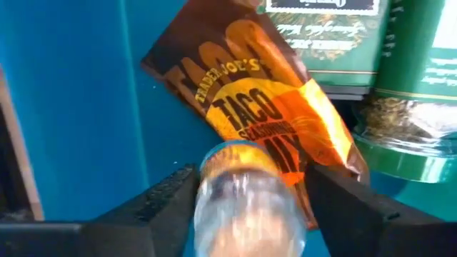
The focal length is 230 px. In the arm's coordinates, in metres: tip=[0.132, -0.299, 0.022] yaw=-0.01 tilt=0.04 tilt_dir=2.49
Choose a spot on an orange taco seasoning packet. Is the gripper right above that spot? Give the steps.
Orange taco seasoning packet: pixel (243, 107)
Spot straight below the gripper: (252, 171)
Error right in the image ≈ -0.005 m
Error up in the image ≈ 0.029 m
Image right, in the arm's axes = (cos(yaw), sin(yaw)) = (cos(-0.01), sin(-0.01)) = (1.000, -0.010)
Image up, in the arm's axes = (-sin(yaw), cos(yaw)) = (0.010, 1.000)
Move = error right × image right + error up × image up = -0.005 × (1.000, -0.010) + 0.029 × (0.010, 1.000) = (-0.005, 0.029) m
Target = tip + move = (0.132, -0.299) + (-0.005, 0.029) = (0.127, -0.270) m
Distance to move = √((-0.005)² + 0.029²) = 0.029 m
Lined up (within 0.02 m)? 0.029 ≥ 0.02, so no
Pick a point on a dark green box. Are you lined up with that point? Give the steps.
Dark green box: pixel (321, 36)
Spot straight below the gripper: (252, 171)
Error right in the image ≈ 0.027 m
Error up in the image ≈ 0.059 m
Image right, in the arm's axes = (cos(yaw), sin(yaw)) = (cos(-0.01), sin(-0.01)) = (1.000, -0.010)
Image up, in the arm's axes = (-sin(yaw), cos(yaw)) = (0.010, 1.000)
Move = error right × image right + error up × image up = 0.027 × (1.000, -0.010) + 0.059 × (0.010, 1.000) = (0.028, 0.059) m
Target = tip + move = (0.132, -0.299) + (0.028, 0.059) = (0.160, -0.240) m
Distance to move = √(0.028² + 0.059²) = 0.065 m
Lined up (within 0.02 m)? 0.065 ≥ 0.02, so no
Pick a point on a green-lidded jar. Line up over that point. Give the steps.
Green-lidded jar: pixel (414, 143)
Spot straight below the gripper: (252, 171)
Error right in the image ≈ 0.067 m
Error up in the image ≈ 0.017 m
Image right, in the arm's axes = (cos(yaw), sin(yaw)) = (cos(-0.01), sin(-0.01)) = (1.000, -0.010)
Image up, in the arm's axes = (-sin(yaw), cos(yaw)) = (0.010, 1.000)
Move = error right × image right + error up × image up = 0.067 × (1.000, -0.010) + 0.017 × (0.010, 1.000) = (0.067, 0.016) m
Target = tip + move = (0.132, -0.299) + (0.067, 0.016) = (0.199, -0.283) m
Distance to move = √(0.067² + 0.016²) = 0.069 m
Lined up to begin with (within 0.02 m)? 0.069 ≥ 0.02, so no
